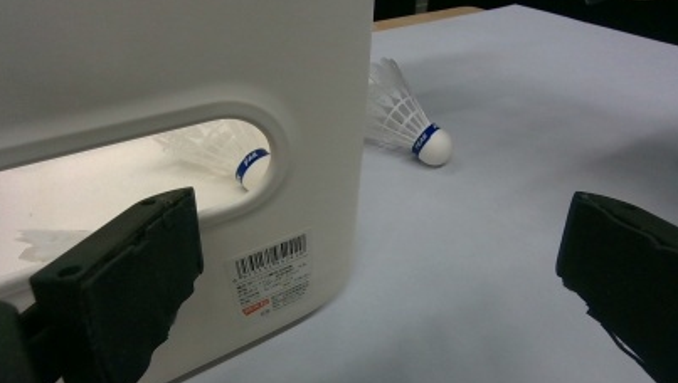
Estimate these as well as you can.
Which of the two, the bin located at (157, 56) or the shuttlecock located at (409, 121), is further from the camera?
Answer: The shuttlecock
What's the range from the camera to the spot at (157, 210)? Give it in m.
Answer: Roughly 0.074 m
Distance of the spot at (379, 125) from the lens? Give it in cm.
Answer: Roughly 26.5 cm
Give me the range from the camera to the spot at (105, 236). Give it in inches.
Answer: Roughly 2.6 in
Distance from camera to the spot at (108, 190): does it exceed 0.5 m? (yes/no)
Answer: No
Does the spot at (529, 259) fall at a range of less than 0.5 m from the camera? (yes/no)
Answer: Yes
